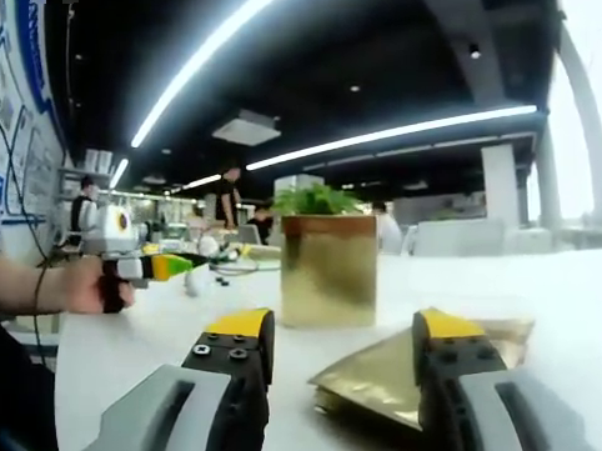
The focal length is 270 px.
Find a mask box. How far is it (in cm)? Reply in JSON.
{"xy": [327, 271], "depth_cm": 33.1}
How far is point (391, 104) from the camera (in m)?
3.785
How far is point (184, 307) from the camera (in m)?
0.346
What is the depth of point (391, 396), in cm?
11.7
